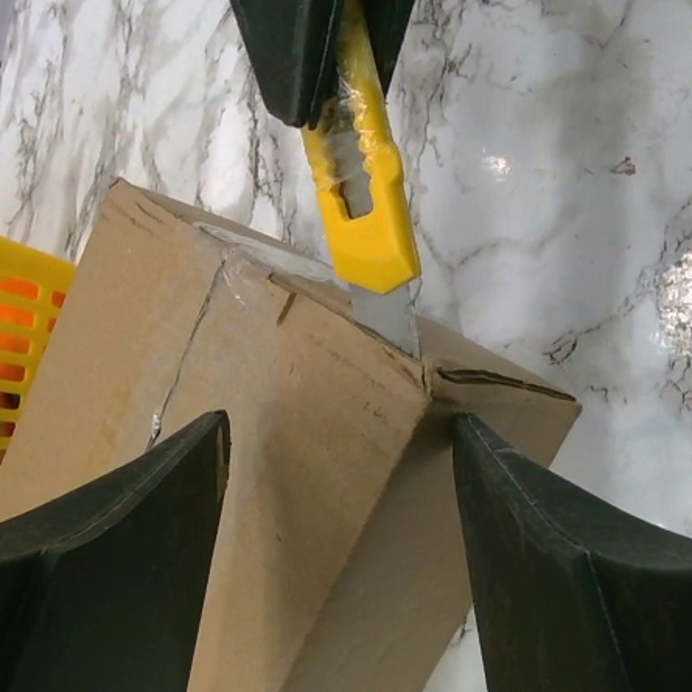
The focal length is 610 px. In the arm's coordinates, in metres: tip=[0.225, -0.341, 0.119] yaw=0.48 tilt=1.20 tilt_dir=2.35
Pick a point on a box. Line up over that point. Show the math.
Box: pixel (338, 599)
Where the gripper would land: (338, 427)
Offset right in the picture ≈ -0.005 m
Offset up in the picture ≈ -0.042 m
Picture right, in the arm's axes = (cos(yaw), sin(yaw)) = (cos(0.48), sin(0.48)) = (0.887, 0.462)
Picture up, in the arm's axes = (-sin(yaw), cos(yaw)) = (-0.462, 0.887)
Move = offset right × picture right + offset up × picture up = -0.005 × (0.887, 0.462) + (-0.042) × (-0.462, 0.887) = (0.015, -0.040) m
New position = tip + move = (0.225, -0.341) + (0.015, -0.040) = (0.240, -0.381) m
Distance to move = √(0.015² + (-0.040)²) = 0.043 m
Already lined up (within 0.02 m)? 0.043 ≥ 0.02, so no
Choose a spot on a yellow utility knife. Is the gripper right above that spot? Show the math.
Yellow utility knife: pixel (355, 157)
Where the gripper would land: (338, 427)
Offset right in the picture ≈ 0.021 m
Offset up in the picture ≈ 0.057 m
Picture right, in the arm's axes = (cos(yaw), sin(yaw)) = (cos(0.48), sin(0.48)) = (0.887, 0.462)
Picture up, in the arm's axes = (-sin(yaw), cos(yaw)) = (-0.462, 0.887)
Move = offset right × picture right + offset up × picture up = 0.021 × (0.887, 0.462) + 0.057 × (-0.462, 0.887) = (-0.008, 0.060) m
New position = tip + move = (0.225, -0.341) + (-0.008, 0.060) = (0.217, -0.281) m
Distance to move = √((-0.008)² + 0.060²) = 0.061 m
Lined up (within 0.02 m)? 0.061 ≥ 0.02, so no
